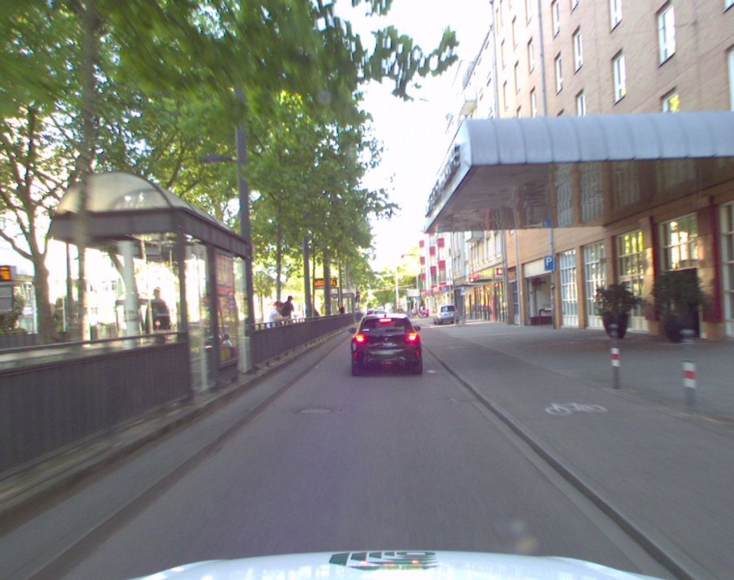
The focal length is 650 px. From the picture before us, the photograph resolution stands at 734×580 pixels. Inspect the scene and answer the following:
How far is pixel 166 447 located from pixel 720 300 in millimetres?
16404

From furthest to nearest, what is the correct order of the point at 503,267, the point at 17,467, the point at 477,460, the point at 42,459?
the point at 503,267
the point at 477,460
the point at 42,459
the point at 17,467

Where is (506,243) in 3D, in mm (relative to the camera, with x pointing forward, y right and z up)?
(45392, 9823, 3220)

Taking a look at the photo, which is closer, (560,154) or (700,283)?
(560,154)

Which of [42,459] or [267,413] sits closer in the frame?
[42,459]

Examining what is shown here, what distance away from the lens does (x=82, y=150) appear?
22.2ft

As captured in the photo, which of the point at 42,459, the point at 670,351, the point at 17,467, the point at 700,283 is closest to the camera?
the point at 17,467

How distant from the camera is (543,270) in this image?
3680 centimetres

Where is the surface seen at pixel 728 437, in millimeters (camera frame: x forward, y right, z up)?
(6709, 3802, -1524)

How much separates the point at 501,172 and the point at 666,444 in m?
9.20

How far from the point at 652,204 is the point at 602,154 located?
8.85 m

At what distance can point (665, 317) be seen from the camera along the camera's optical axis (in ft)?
59.2

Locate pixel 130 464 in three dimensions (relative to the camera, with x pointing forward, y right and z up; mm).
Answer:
(6077, -2207, -1621)

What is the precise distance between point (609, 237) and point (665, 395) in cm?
1760

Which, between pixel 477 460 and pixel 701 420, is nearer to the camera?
pixel 477 460

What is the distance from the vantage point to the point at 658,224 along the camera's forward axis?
71.7 ft

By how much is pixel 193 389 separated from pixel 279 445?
5.56 feet

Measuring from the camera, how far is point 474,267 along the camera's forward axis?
59.4 metres

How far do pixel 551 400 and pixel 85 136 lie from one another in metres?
7.43

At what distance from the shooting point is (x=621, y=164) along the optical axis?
1458 centimetres

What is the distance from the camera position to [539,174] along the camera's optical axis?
15.4m

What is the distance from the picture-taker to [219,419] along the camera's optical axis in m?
8.75

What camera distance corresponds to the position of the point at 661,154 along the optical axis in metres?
14.2
